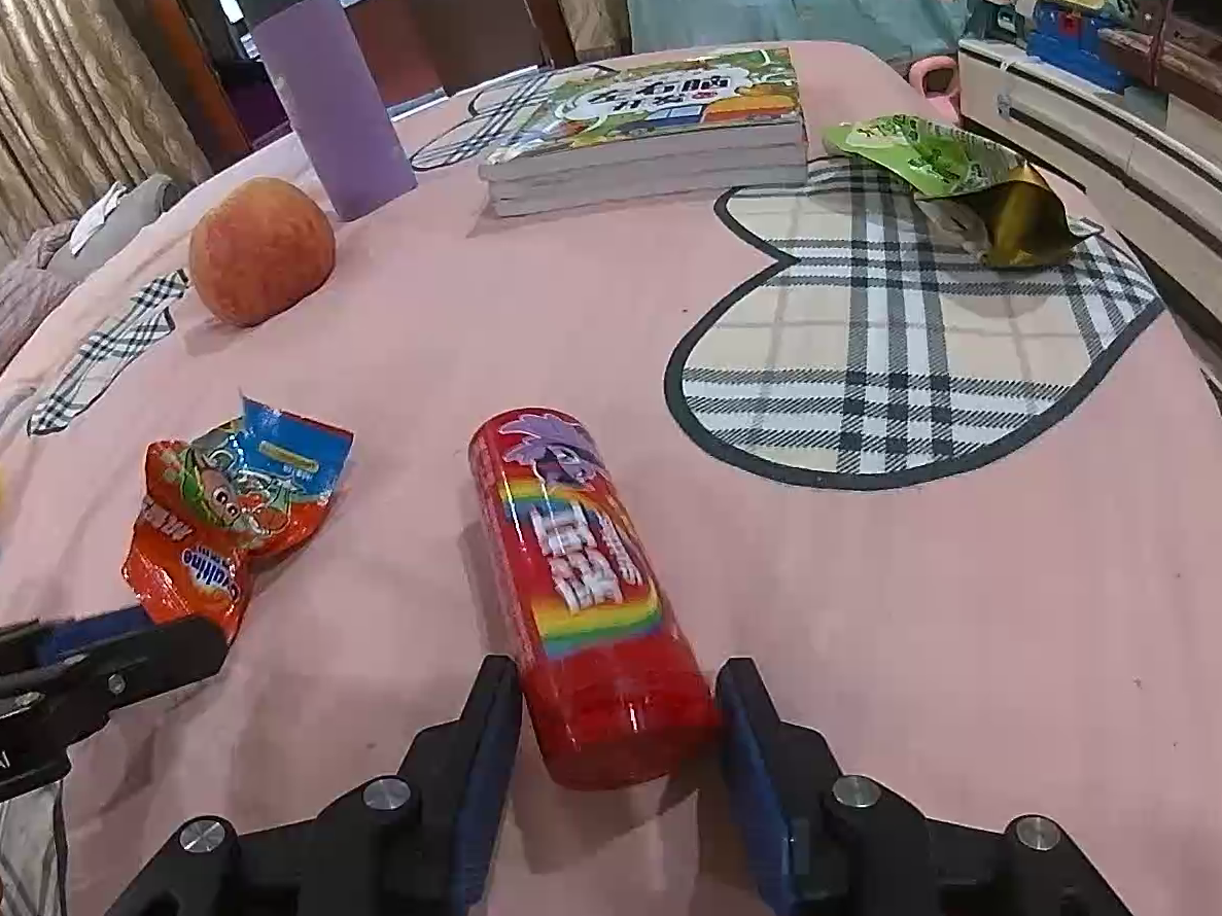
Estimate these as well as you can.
Prompt: Which object has less sideways clearance from the picture's right border, the purple bottle at x=290, y=9 or the red tube? Return JSON.
Response: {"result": "the red tube"}

Prompt: After applying np.flipud to the image, which would appear higher, the red tube or the purple bottle at x=290, y=9? Return JSON.
Response: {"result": "the red tube"}

Prompt: Which side of the red tube, left or right in the camera view, faces away from the purple bottle at x=290, y=9? Return JSON.
Response: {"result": "right"}

Prompt: To get the red tube sharp after focusing on the purple bottle at x=290, y=9, would the focus have to move farther out? Return JSON.
Response: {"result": "no"}

Prompt: In a top-to-bottom list of what's in the photo, would the red tube be placed ahead of the purple bottle at x=290, y=9? Return JSON.
Response: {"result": "no"}

